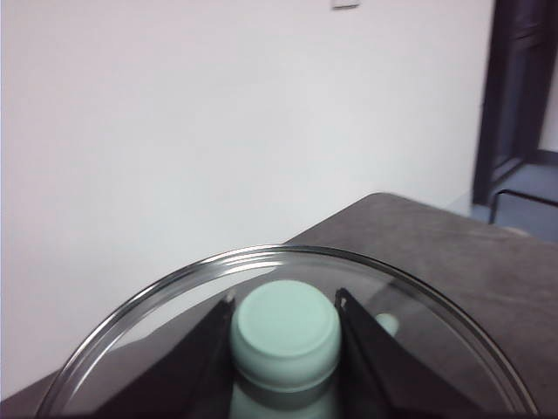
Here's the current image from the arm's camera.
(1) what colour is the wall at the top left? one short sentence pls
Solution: The wall is white.
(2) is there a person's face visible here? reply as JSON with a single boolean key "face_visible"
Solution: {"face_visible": false}
(3) Need depth of the point at 485,366 from the camera. A rough figure will do.
Solution: 14cm
(4) Is it the point at 37,340 or the lid at 156,300 that's closer to the camera?
Solution: the lid at 156,300
(5) Give an estimate of the distance between the point at 75,132 and the lid at 156,300. A rough figure will do.
Solution: 47cm
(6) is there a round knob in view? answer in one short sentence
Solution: Yes, there is a round knob near the bottom of the photo.
